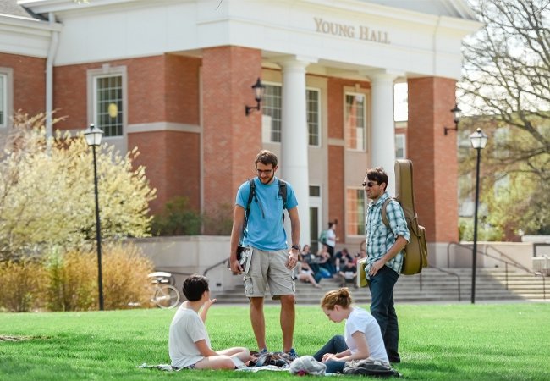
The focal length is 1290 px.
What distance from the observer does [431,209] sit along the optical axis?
1801 inches

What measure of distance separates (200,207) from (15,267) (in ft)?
38.1

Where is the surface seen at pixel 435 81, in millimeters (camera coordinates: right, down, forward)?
(5690, -3858, 45719)

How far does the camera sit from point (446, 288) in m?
40.2

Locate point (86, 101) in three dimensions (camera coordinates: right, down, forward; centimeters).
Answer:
(-601, -285, 4112)

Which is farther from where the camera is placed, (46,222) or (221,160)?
(221,160)

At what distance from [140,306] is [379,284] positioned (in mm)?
18479

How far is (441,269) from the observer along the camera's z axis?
42562mm

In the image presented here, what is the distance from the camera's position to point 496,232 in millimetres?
71750

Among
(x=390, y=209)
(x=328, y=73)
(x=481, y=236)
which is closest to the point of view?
(x=390, y=209)

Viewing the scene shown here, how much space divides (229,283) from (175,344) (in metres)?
24.9

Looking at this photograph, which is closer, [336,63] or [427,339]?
[427,339]

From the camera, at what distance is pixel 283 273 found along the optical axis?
1341 centimetres

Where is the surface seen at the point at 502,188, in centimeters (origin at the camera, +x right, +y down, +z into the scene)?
(1286, -12, 7294)

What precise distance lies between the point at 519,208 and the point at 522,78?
920cm

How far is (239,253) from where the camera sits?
44.3 ft

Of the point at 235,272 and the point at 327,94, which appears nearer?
the point at 235,272

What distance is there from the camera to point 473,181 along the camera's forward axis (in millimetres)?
60188

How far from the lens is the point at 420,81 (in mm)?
46094

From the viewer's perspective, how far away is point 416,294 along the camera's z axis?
125 feet

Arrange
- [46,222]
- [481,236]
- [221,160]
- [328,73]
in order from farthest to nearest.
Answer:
1. [481,236]
2. [328,73]
3. [221,160]
4. [46,222]

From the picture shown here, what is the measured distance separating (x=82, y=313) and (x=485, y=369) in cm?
1345

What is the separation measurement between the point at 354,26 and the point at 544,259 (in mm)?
11834
